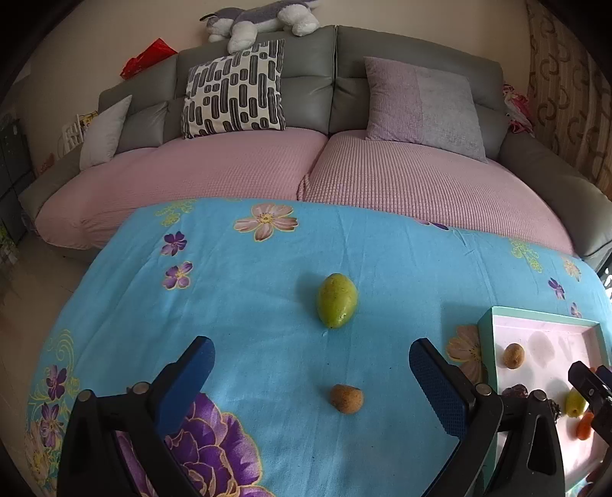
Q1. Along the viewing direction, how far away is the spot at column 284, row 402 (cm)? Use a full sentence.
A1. The camera sees the spot at column 284, row 402 at a depth of 16.3cm.

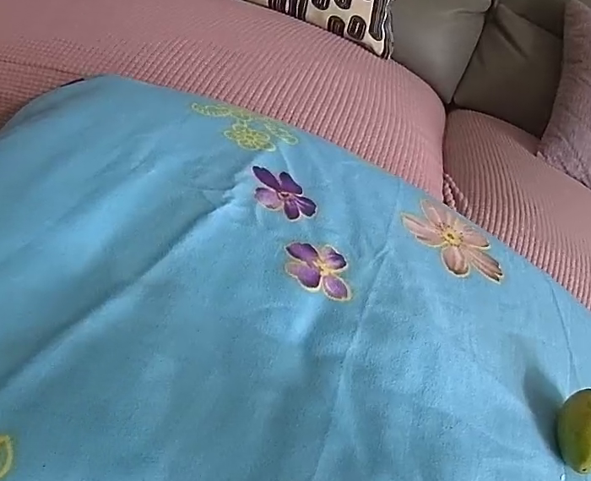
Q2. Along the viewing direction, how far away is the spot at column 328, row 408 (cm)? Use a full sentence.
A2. The camera sees the spot at column 328, row 408 at a depth of 20.6cm.

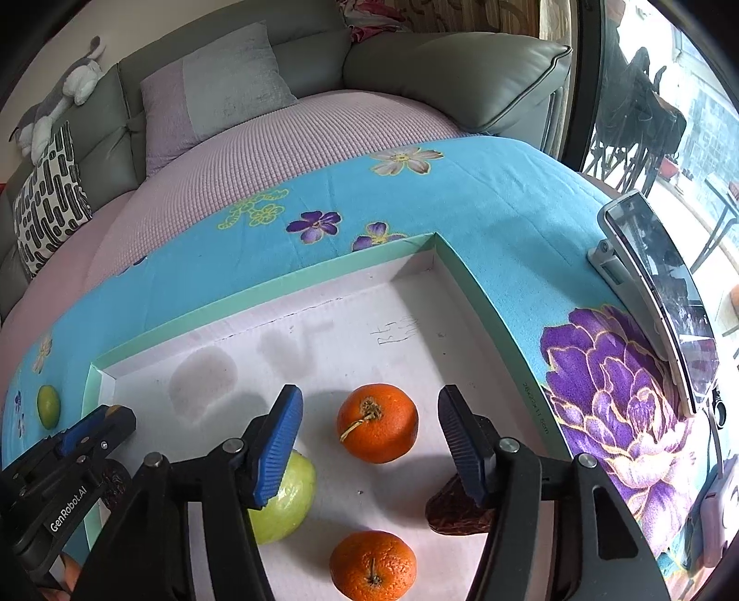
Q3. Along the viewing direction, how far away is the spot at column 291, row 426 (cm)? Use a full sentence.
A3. The camera sees the spot at column 291, row 426 at a depth of 9.6cm.

